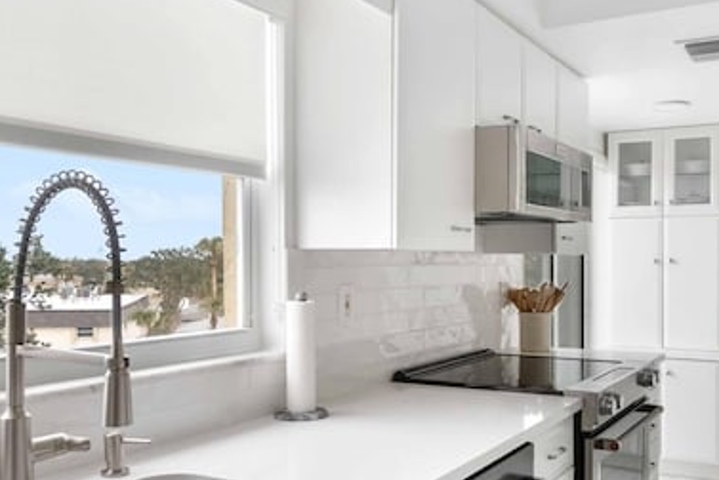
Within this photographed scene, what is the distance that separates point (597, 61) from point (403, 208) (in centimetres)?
145

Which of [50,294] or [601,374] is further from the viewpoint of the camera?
[601,374]

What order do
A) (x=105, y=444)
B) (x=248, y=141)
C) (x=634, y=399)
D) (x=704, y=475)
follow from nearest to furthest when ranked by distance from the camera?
1. (x=105, y=444)
2. (x=248, y=141)
3. (x=634, y=399)
4. (x=704, y=475)

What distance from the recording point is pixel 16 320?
1.37 m

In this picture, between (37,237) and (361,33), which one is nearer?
(37,237)

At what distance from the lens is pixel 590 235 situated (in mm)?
4818

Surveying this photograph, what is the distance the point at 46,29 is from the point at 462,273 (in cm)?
194

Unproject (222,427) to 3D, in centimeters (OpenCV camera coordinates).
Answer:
(-34, 48, 192)

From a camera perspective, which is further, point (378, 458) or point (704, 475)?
point (704, 475)

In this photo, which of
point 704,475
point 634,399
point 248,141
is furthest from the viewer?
point 704,475

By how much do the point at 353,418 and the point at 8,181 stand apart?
39.1 inches

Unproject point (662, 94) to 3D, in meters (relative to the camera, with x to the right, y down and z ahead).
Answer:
(1.53, -0.74, 3.56)

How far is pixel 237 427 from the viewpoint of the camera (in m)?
1.92

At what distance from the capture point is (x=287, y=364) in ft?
6.79

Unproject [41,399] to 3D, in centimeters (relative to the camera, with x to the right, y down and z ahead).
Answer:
(-62, 32, 153)

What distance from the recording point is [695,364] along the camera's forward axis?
422 cm

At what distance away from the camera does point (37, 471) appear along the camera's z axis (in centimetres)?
151

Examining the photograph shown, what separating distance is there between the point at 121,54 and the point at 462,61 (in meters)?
1.08

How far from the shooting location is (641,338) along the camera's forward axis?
14.6 ft

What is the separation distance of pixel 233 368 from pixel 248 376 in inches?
2.5

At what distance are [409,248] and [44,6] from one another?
3.52 feet

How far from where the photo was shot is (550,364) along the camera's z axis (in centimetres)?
275

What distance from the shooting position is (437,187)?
2284mm
